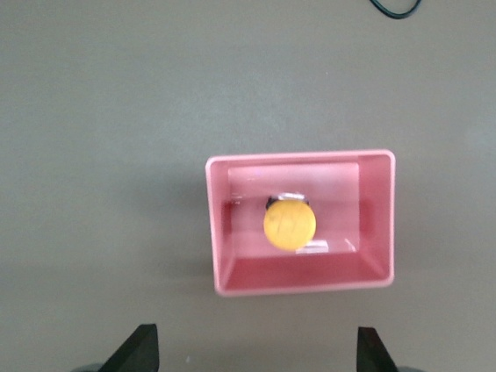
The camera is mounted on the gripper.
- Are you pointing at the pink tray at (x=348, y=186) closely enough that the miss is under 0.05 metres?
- no
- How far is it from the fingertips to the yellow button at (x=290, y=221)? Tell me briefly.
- I'd put it at 0.10 metres.
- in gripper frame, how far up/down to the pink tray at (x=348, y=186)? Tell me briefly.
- It's 0.06 metres up.
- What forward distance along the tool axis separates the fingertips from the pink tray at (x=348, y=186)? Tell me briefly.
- About 0.17 metres, forward only.
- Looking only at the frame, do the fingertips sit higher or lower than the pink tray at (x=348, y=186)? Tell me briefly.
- The fingertips are lower in the frame.
